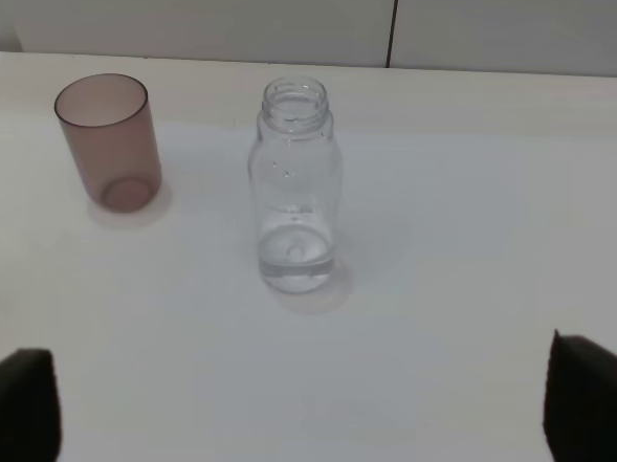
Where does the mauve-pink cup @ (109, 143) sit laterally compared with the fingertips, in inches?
left 5.1 in

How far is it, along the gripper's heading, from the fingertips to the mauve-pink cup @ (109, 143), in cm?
about 36.0 cm

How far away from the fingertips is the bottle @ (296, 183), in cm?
about 29.0 cm

